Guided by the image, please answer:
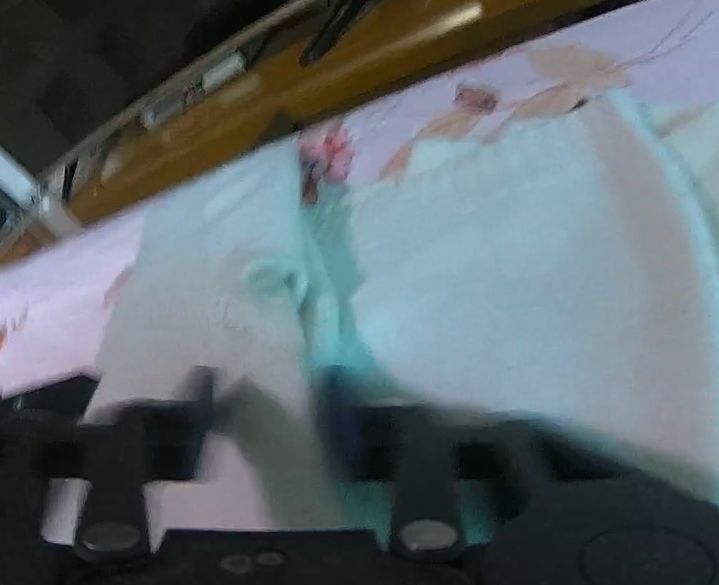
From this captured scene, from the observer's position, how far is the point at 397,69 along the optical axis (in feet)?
1.853

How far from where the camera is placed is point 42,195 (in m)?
1.372

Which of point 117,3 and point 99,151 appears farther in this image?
point 99,151

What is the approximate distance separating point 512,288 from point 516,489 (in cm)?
8.8

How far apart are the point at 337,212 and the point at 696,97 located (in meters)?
0.158

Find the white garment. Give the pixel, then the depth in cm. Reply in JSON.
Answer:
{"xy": [503, 285], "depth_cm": 15.5}

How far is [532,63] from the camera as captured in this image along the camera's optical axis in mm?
231

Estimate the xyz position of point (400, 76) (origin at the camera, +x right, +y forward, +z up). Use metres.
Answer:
(0.052, 0.569, 0.238)

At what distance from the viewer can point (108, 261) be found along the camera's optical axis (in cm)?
38.7

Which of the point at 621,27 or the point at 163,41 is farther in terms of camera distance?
the point at 163,41

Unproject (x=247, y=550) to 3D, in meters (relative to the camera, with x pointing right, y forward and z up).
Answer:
(-0.012, 0.057, -0.030)

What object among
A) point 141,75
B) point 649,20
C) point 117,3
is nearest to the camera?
point 649,20

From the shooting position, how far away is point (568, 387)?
123 mm

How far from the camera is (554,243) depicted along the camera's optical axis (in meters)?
0.153

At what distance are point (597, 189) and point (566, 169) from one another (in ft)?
0.052

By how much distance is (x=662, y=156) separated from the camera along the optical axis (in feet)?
0.478

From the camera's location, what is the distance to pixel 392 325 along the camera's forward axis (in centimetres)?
16.9

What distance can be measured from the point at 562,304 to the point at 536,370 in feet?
0.066
